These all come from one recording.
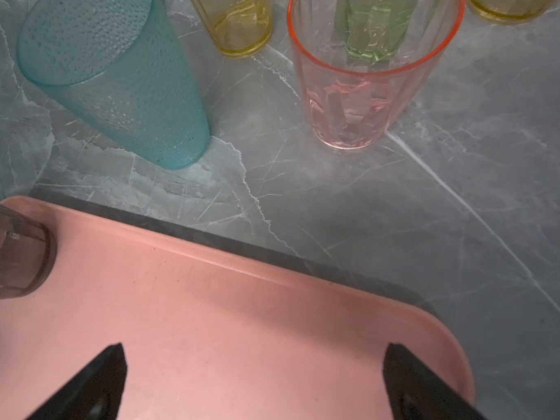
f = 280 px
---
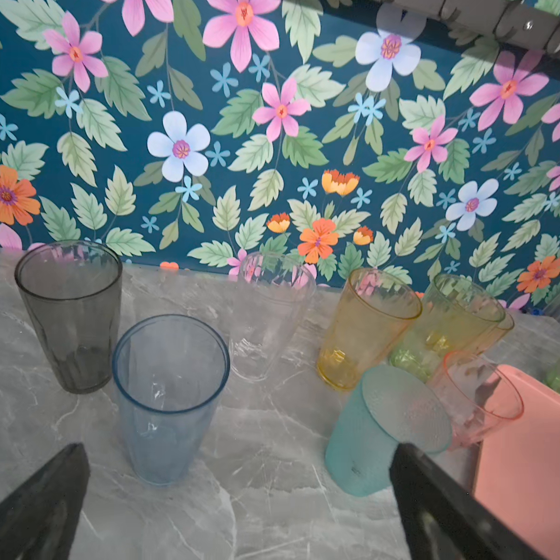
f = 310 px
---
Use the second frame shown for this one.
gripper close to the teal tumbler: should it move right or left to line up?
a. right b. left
a
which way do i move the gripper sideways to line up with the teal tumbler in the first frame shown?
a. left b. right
a
